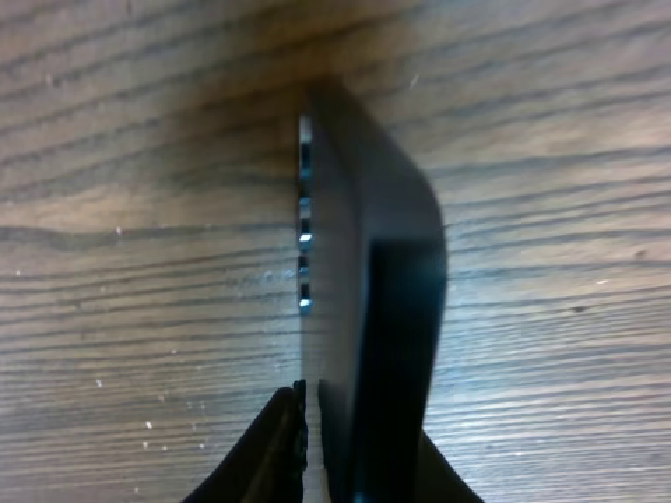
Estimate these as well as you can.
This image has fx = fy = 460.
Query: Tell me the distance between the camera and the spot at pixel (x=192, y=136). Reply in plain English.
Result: The spot at pixel (x=192, y=136) sits about 0.108 m away.
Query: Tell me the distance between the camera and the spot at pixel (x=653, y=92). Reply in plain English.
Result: The spot at pixel (x=653, y=92) sits about 0.100 m away.
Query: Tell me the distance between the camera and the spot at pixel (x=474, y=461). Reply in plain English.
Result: The spot at pixel (x=474, y=461) sits about 0.161 m away.
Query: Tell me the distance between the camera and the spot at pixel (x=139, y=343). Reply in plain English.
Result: The spot at pixel (x=139, y=343) sits about 0.139 m away.
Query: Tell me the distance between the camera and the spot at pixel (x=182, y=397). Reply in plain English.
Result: The spot at pixel (x=182, y=397) sits about 0.150 m away.
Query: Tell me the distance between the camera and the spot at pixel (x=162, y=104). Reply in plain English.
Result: The spot at pixel (x=162, y=104) sits about 0.105 m away.
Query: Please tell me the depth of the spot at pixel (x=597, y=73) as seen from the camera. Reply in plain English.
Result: The camera is 0.098 m from the spot at pixel (x=597, y=73).
